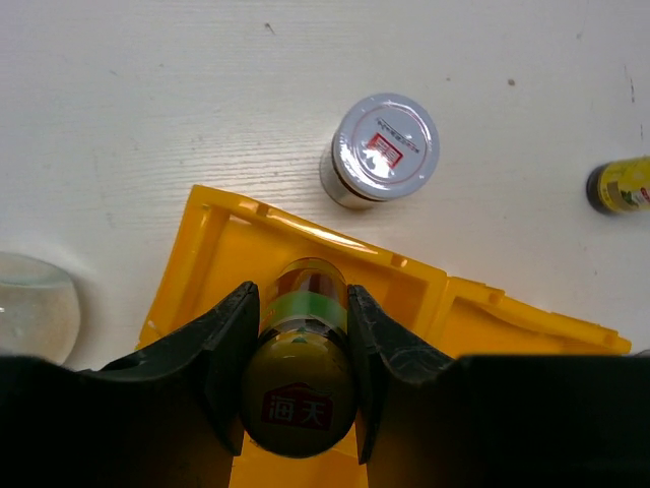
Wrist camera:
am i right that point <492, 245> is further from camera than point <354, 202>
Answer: yes
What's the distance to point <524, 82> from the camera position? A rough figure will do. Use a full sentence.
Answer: The camera's distance to point <524, 82> comes out to 34 cm.
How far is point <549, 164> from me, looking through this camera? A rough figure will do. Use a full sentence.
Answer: The distance between the lens and point <549, 164> is 34 cm.
